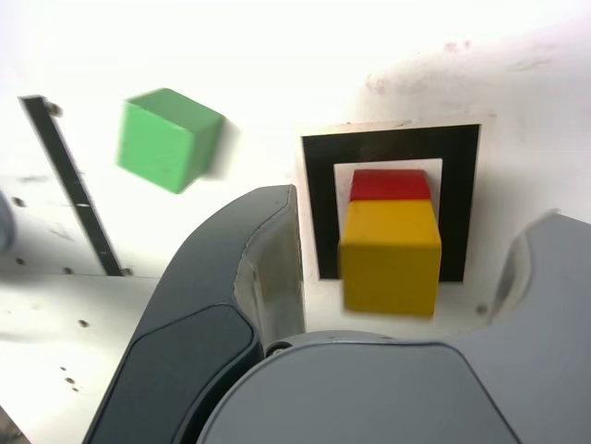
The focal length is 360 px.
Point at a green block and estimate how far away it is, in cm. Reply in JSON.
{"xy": [167, 140], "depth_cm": 19.0}
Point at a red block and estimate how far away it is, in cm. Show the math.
Position in the image: (389, 183)
Edges: (351, 185), (428, 184)
Apparent size = sqrt((428 - 351)^2 + (185 - 184)^2) = 77 px
Physical size: about 4.1 cm
Distance = focal length * physical size / apparent size = 360 * 4.1 / 77 = 19.2 cm
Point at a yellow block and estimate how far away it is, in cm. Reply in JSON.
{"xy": [389, 258], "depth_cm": 15.1}
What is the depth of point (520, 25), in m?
0.165
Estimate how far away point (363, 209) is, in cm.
17.4
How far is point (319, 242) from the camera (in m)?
0.249
